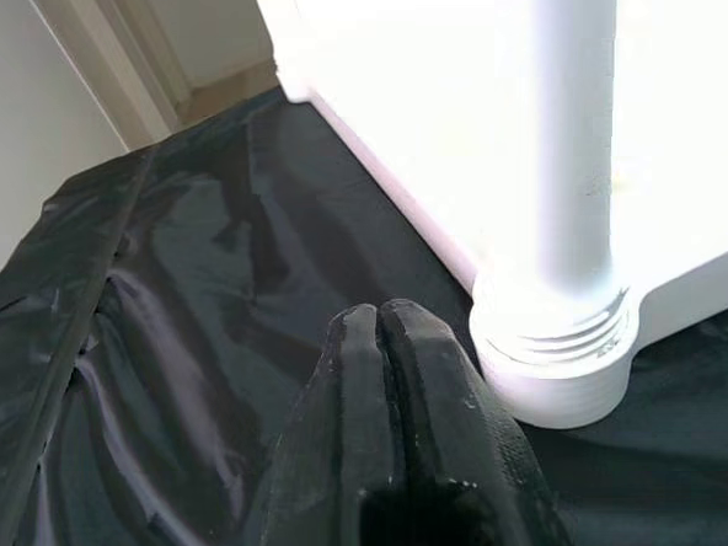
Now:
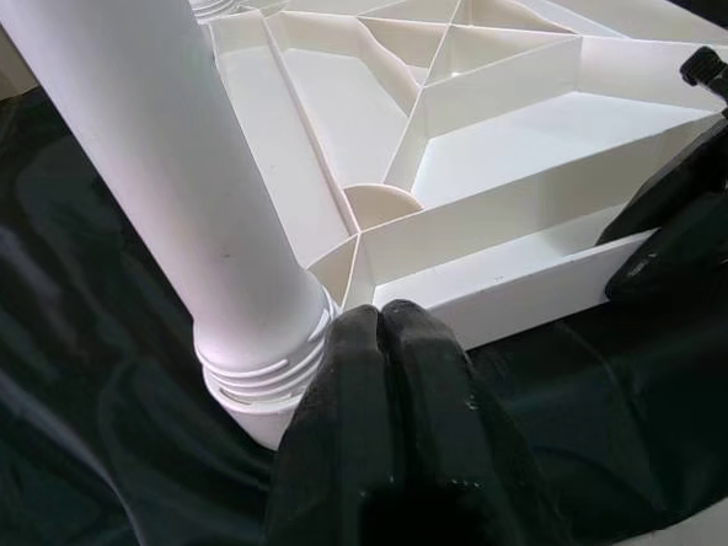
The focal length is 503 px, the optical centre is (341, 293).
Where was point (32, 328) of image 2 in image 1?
[167, 407]
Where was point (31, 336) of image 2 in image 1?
[165, 416]
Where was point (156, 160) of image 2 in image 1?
moved
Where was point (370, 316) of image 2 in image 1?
on the gripper
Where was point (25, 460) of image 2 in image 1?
out of view
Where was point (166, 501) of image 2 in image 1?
out of view
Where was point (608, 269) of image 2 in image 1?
out of view
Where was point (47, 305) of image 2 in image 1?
[182, 381]
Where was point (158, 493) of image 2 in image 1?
out of view
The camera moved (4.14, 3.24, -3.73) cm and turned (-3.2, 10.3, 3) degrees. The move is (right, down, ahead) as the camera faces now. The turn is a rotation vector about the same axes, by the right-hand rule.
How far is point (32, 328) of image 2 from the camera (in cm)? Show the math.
In image 1: (167, 407)
Lens distortion: small
With the camera's turn undone = (167, 407) rotated by (3.2, -10.3, -3) degrees = (67, 398)
Parallax in y = 398 - 328 = 70 px
Pixels from centre = 398 - 293 = 105 px
Depth = (focal length * move down - pixels from centre * move ahead) / parallax = (503 * 3.24 - 105 * (-3.73)) / 70 = (1629.72 - (-391.65)) / 70 = 2021.37 / 70 = 28.9 cm
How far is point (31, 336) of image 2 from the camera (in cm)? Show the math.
In image 1: (165, 416)
Lens distortion: small
With the camera's turn undone = (165, 416) rotated by (3.2, -10.3, -3) degrees = (65, 408)
Parallax in y = 408 - 336 = 72 px
Pixels from centre = 408 - 293 = 115 px
Depth = (focal length * move down - pixels from centre * move ahead) / parallax = (503 * 3.24 - 115 * (-3.73)) / 72 = (1629.72 - (-428.95)) / 72 = 2058.67 / 72 = 28.6 cm
